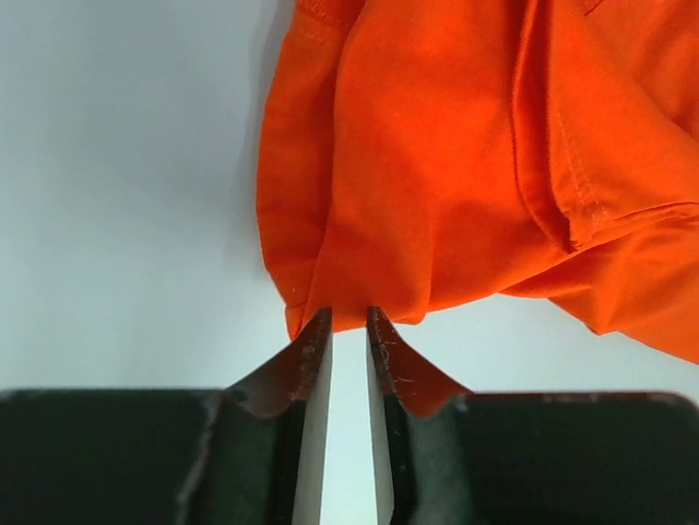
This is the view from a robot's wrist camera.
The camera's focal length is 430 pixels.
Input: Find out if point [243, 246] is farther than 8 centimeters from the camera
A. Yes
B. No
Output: A.
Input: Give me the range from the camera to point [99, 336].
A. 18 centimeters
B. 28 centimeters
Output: A.
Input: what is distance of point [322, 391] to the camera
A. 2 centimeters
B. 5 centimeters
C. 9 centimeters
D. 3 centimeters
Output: C.
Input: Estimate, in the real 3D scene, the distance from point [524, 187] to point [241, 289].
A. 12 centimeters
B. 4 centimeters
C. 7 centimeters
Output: A.
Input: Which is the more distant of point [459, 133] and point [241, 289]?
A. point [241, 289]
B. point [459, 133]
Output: A.
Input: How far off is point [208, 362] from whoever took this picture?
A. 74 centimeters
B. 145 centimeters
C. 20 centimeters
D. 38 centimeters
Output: C.
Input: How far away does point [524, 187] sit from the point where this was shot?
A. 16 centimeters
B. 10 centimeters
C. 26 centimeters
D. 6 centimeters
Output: A.
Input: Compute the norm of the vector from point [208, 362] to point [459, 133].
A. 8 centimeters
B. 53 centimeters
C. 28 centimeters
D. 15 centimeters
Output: D.
